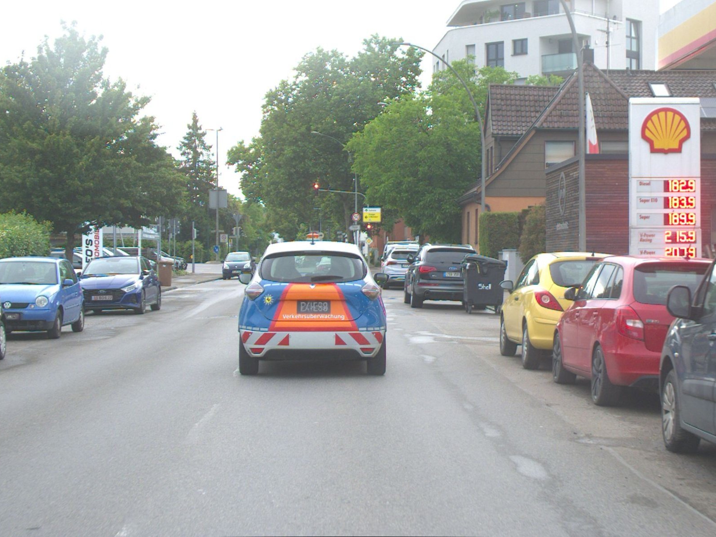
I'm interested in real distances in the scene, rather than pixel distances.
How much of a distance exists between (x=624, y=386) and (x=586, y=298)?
7.26 ft

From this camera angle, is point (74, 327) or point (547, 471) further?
point (74, 327)

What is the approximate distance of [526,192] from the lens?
62368mm

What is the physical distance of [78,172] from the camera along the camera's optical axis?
5012 centimetres

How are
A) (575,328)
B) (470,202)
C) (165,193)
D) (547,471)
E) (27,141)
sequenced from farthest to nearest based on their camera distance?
(470,202) > (165,193) > (27,141) > (575,328) > (547,471)

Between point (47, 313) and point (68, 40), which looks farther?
point (68, 40)

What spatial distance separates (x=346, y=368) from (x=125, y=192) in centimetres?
3440

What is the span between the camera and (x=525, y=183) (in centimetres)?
6238

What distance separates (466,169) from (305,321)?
55419 millimetres

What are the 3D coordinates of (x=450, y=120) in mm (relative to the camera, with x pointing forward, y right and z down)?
(74845, 4542, -7174)

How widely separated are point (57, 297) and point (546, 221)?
31.0 meters

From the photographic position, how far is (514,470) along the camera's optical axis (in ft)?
35.0

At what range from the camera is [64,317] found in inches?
1053

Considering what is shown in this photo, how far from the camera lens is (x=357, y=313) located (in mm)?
16835

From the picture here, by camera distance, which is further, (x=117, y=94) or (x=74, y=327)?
(x=117, y=94)

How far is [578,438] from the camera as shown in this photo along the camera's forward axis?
12.2 m

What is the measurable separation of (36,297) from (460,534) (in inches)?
772

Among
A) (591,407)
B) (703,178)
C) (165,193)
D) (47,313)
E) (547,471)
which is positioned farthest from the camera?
(165,193)

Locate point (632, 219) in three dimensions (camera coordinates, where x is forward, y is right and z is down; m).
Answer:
(40.14, 7.18, -1.27)

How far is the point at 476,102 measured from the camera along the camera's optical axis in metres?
72.8

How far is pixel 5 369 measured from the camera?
19.8 metres

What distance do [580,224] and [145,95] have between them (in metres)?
16.2

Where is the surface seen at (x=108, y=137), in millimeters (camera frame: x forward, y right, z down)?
(49588, -8090, -4206)
